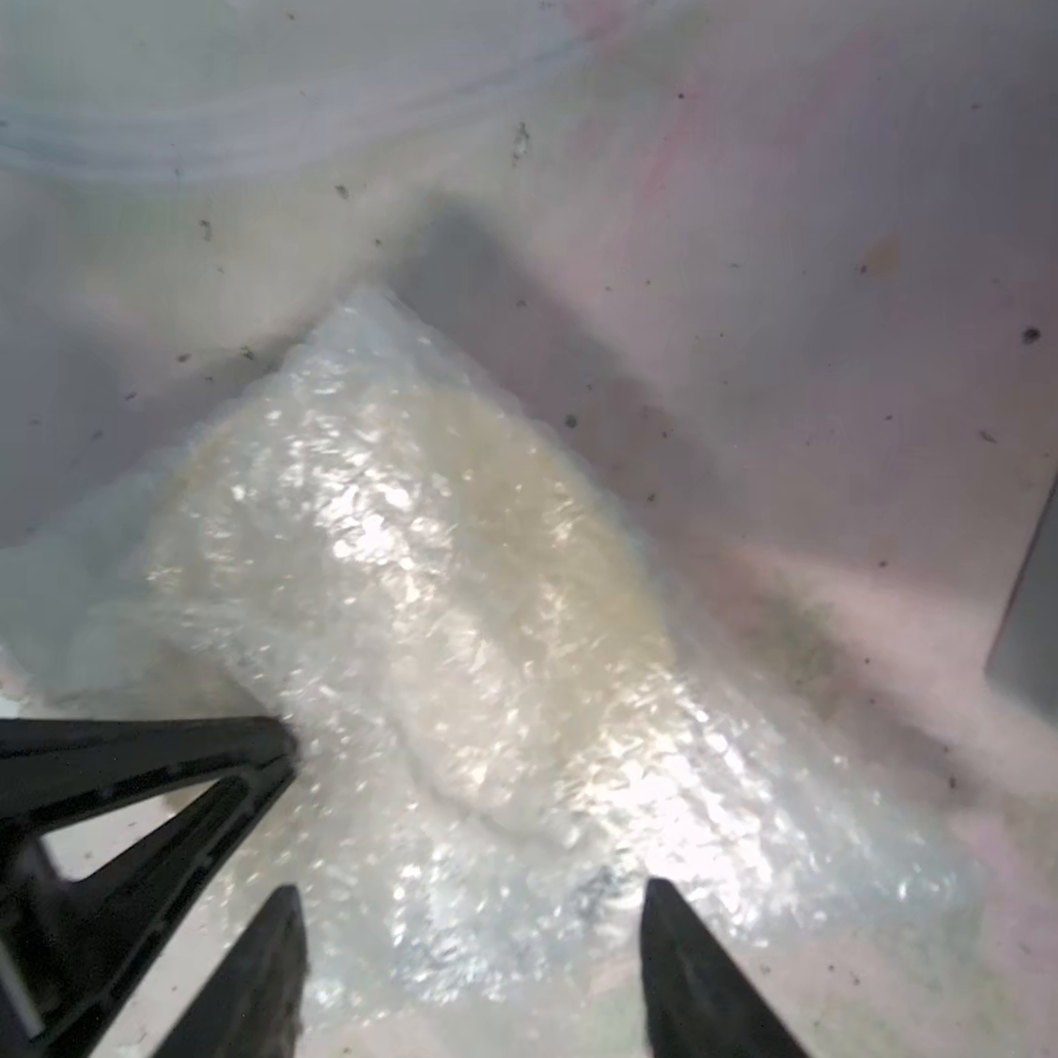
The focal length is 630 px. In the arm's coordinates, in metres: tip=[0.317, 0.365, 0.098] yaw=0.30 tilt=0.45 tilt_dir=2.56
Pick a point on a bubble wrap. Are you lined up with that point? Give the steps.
Bubble wrap: at (369, 548)
Spot straight below the gripper: (526, 725)
Offset right in the image ≈ -0.038 m
Offset up in the image ≈ 0.041 m
Image right, in the arm's axes = (cos(yaw), sin(yaw)) = (cos(0.30), sin(0.30)) = (0.955, 0.296)
Image up, in the arm's axes = (-sin(yaw), cos(yaw)) = (-0.296, 0.955)
Move = offset right × image right + offset up × image up = -0.038 × (0.955, 0.296) + 0.041 × (-0.296, 0.955) = (-0.048, 0.028) m
Goal = tip + move = (0.317, 0.365) + (-0.048, 0.028) = (0.269, 0.393) m
Distance to move = √((-0.048)² + 0.028²) = 0.056 m
Lined up (within 0.02 m)? 0.056 ≥ 0.02, so no
